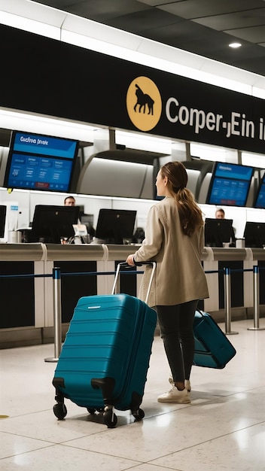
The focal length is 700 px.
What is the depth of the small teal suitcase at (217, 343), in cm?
459.4
